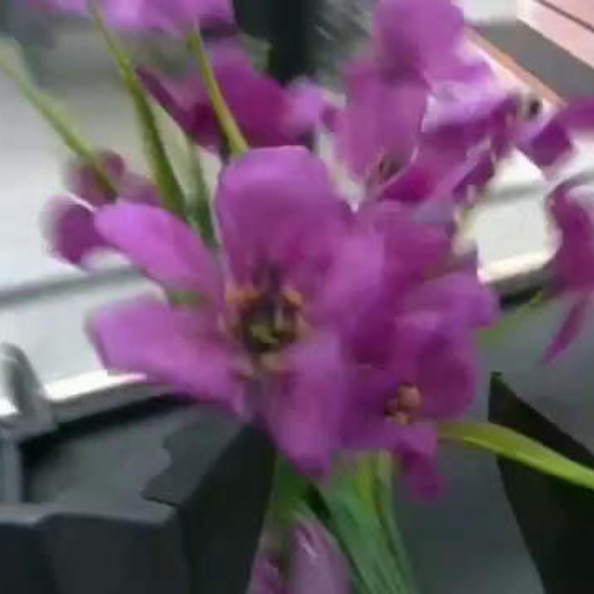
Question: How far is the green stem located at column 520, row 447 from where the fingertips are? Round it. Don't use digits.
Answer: three centimetres

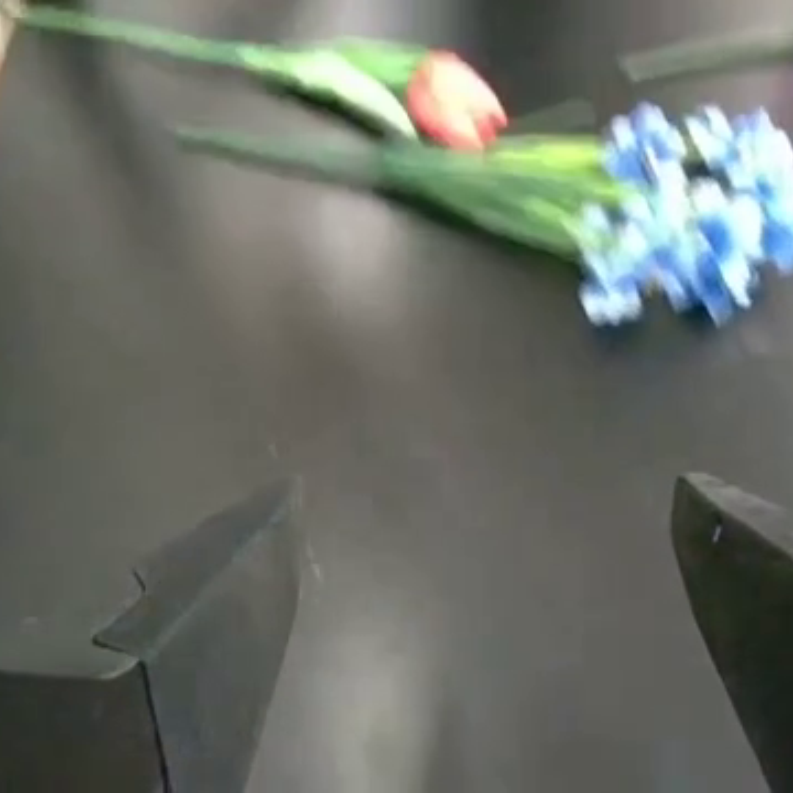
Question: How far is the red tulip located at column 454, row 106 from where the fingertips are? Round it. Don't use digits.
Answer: twenty-nine centimetres

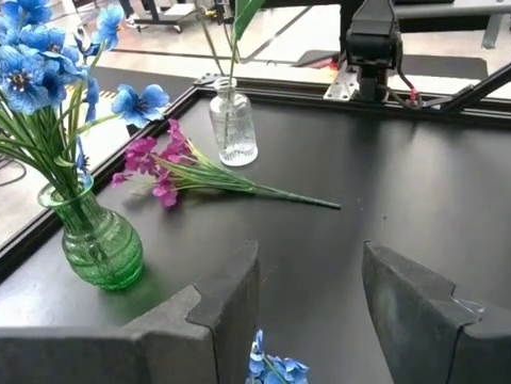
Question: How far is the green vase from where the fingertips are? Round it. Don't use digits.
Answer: thirty-one centimetres

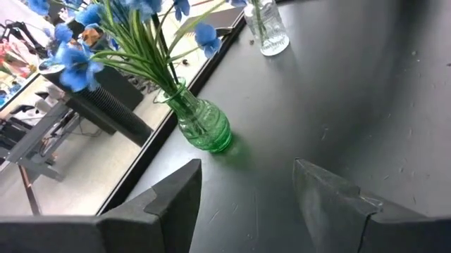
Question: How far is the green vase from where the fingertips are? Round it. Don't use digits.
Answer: twenty-four centimetres

